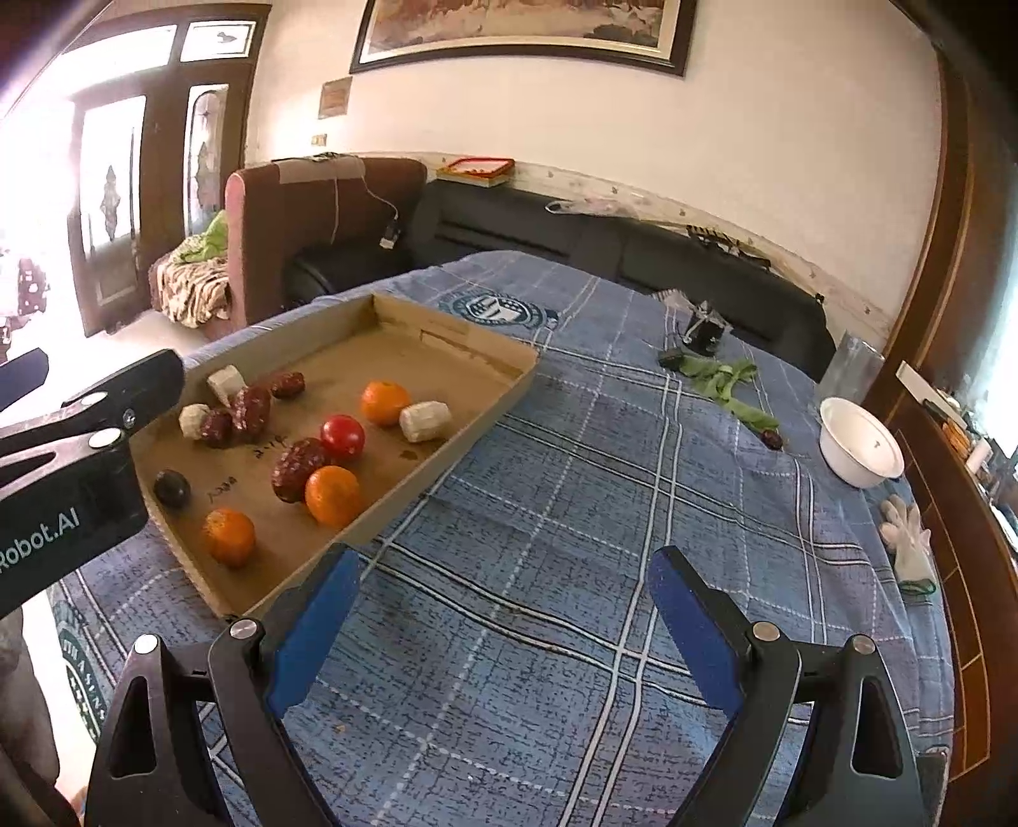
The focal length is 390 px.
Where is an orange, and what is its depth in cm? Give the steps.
Pixel: (383, 400)
Edges: (370, 422), (396, 383)
Apparent size = √((396 − 370)² + (422 − 383)²) = 47 px
True size ≈ 3.3 cm
Distance from the camera = focal length × true size / apparent size = 390 × 3.3 / 47 = 27.4 cm
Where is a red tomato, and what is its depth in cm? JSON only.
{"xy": [341, 432], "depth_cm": 22.8}
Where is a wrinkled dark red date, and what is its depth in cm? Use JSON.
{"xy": [291, 472], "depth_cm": 19.7}
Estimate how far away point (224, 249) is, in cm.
161.9
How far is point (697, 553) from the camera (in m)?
0.24
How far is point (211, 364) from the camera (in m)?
0.24
